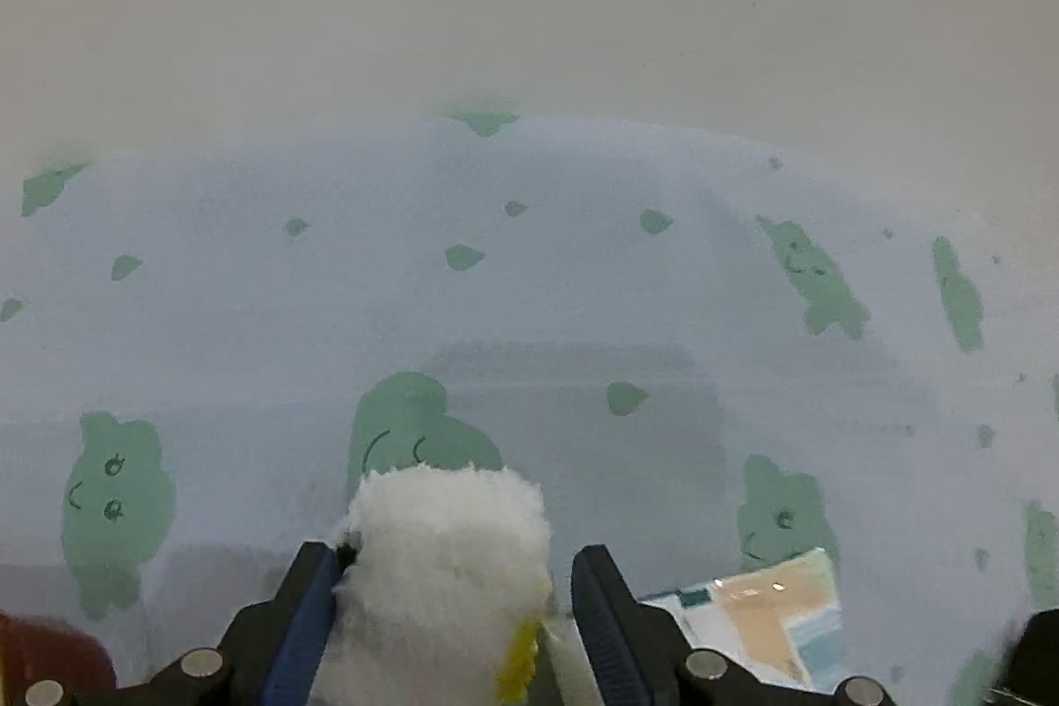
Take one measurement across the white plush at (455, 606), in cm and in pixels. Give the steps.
Actual size ≈ 4.0 cm
Opposite edges: (340, 584), (534, 621)
Size in the image = sqrt((534 - 340)^2 + (621 - 584)^2) = 197 px
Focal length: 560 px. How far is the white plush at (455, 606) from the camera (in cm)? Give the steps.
Depth = focal length * actual size / size in the image = 560 * 4.0 / 197 = 11.4 cm
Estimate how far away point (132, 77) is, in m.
0.18
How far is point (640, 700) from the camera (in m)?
0.07
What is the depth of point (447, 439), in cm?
16.2
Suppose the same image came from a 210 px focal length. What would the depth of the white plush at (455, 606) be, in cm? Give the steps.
Depth = focal length * actual size / size in the image = 210 * 4.0 / 197 = 4.3 cm
